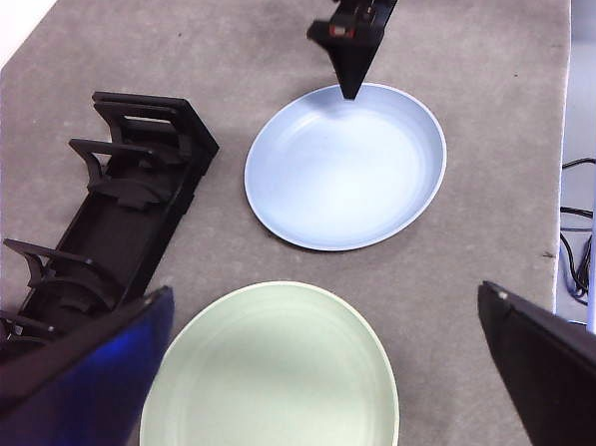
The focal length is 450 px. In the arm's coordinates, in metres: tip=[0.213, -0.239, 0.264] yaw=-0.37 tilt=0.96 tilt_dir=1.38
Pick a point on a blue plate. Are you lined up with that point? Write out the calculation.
Blue plate: at (343, 167)
Spot straight below the gripper: (414, 425)
Offset right in the image ~ -0.044 m
Offset up in the image ~ 0.241 m
Image right, in the arm's axes = (cos(yaw), sin(yaw)) = (cos(-0.37), sin(-0.37)) = (0.932, -0.362)
Image up, in the arm's axes = (-sin(yaw), cos(yaw)) = (0.362, 0.932)
Move = offset right * image right + offset up * image up = -0.044 * (0.932, -0.362) + 0.241 * (0.362, 0.932) = (0.046, 0.241) m
Goal = tip + move = (0.213, -0.239) + (0.046, 0.241) = (0.259, 0.002) m
Length of the move = sqrt(0.046**2 + 0.241**2) = 0.245 m
Lined up (within 0.02 m)? 0.245 >= 0.02, so no
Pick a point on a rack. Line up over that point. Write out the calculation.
Rack: at (100, 216)
Spot straight below the gripper: (414, 425)
Offset right in the image ~ -0.312 m
Offset up in the image ~ 0.215 m
Image right, in the arm's axes = (cos(yaw), sin(yaw)) = (cos(-0.37), sin(-0.37)) = (0.932, -0.362)
Image up, in the arm's axes = (-sin(yaw), cos(yaw)) = (0.362, 0.932)
Move = offset right * image right + offset up * image up = -0.312 * (0.932, -0.362) + 0.215 * (0.362, 0.932) = (-0.213, 0.313) m
Goal = tip + move = (0.213, -0.239) + (-0.213, 0.313) = (0.000, 0.074) m
Length of the move = sqrt((-0.213)**2 + 0.313**2) = 0.379 m
Lined up before moving (within 0.02 m)? 0.379 >= 0.02, so no
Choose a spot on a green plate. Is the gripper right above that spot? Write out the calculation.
Green plate: at (269, 365)
Spot straight below the gripper: (414, 425)
Offset right in the image ~ -0.113 m
Offset up in the image ~ 0.047 m
Image right, in the arm's axes = (cos(yaw), sin(yaw)) = (cos(-0.37), sin(-0.37)) = (0.932, -0.362)
Image up, in the arm's axes = (-sin(yaw), cos(yaw)) = (0.362, 0.932)
Move = offset right * image right + offset up * image up = -0.113 * (0.932, -0.362) + 0.047 * (0.362, 0.932) = (-0.088, 0.085) m
Goal = tip + move = (0.213, -0.239) + (-0.088, 0.085) = (0.125, -0.154) m
Length of the move = sqrt((-0.088)**2 + 0.085**2) = 0.122 m
Lined up (within 0.02 m)? 0.122 >= 0.02, so no
